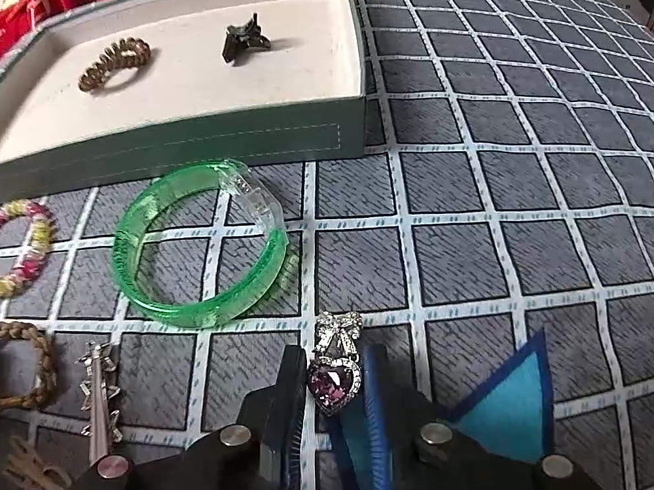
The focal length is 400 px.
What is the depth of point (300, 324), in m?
0.14
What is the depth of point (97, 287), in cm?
15.6
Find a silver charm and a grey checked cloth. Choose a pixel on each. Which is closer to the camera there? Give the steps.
Silver charm: at (333, 376), depth ≈ 12.4 cm
Grey checked cloth: at (547, 172), depth ≈ 17.7 cm
Comparison: 12.4 < 17.7
Closer: silver charm
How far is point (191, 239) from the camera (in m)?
0.17
